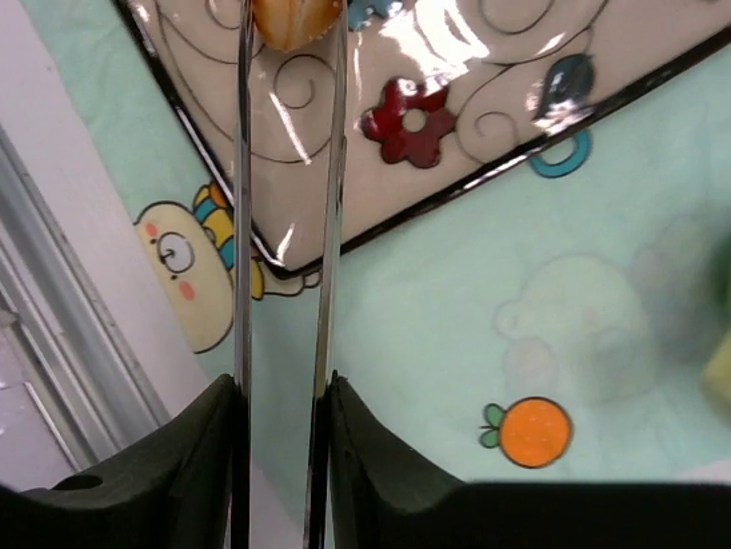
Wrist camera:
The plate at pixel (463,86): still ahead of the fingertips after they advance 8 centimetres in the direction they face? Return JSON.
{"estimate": true}
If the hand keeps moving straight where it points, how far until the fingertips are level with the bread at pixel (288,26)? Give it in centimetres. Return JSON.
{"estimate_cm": 11.0}
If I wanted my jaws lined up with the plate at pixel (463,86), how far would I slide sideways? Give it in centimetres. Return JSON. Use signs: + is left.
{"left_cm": -6.8}
